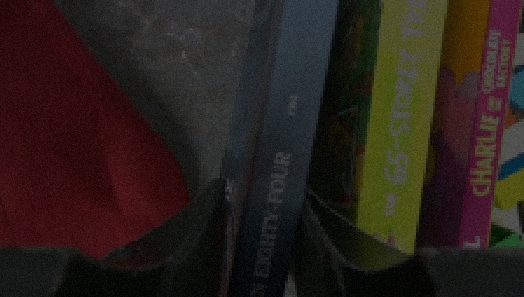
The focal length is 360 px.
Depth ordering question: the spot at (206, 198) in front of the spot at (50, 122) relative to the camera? yep
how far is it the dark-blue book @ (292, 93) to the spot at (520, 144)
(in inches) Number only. 8.1
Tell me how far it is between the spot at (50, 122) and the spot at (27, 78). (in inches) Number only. 0.8
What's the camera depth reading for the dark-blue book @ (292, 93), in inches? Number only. 4.1
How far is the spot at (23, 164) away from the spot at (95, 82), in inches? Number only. 2.0
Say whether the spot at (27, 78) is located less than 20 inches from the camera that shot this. yep
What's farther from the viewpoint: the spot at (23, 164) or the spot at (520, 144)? spot at (520, 144)
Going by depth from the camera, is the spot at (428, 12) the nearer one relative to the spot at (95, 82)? yep
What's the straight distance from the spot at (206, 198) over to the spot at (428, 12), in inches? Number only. 3.7
